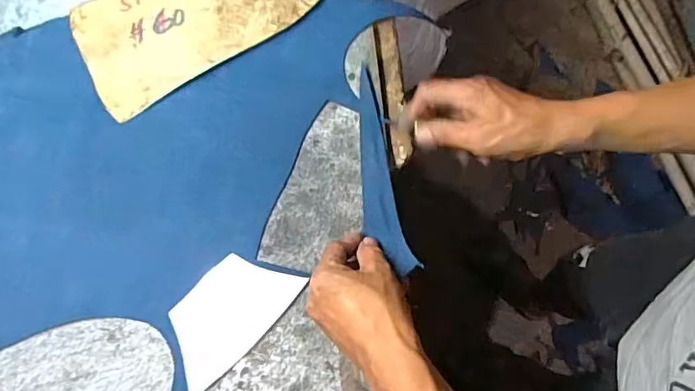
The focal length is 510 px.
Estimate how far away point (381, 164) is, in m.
0.47
